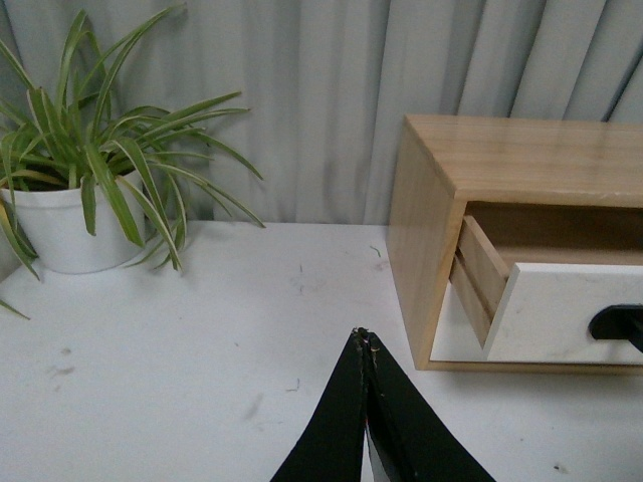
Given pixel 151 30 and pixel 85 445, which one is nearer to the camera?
pixel 85 445

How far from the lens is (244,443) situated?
353mm

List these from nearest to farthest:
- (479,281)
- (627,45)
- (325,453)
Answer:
(325,453) < (479,281) < (627,45)

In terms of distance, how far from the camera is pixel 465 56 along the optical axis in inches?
21.62

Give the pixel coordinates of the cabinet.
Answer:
(422, 231)

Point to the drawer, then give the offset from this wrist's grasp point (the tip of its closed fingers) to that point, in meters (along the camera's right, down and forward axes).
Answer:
(564, 311), offset (0.149, 0.021, 0.157)

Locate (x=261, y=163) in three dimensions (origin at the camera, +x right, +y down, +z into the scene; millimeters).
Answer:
(-96, -134, 643)

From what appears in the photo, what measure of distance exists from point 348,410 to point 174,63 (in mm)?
606

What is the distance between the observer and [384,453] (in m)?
0.074

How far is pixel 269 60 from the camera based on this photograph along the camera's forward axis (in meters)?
0.559

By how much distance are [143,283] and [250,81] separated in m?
0.321

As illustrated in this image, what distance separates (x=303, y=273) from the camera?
1.905ft

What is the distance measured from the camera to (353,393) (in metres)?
0.075

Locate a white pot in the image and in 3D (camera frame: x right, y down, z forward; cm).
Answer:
(60, 231), at (-32.8, -1.9, 50.0)

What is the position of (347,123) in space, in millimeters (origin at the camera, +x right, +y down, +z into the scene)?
(39, -186, 602)

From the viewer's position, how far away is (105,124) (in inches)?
23.23

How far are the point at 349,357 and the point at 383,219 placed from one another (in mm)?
623

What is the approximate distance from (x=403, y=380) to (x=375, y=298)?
1.527 ft

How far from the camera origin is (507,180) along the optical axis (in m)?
0.338

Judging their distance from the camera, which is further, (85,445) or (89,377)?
(89,377)
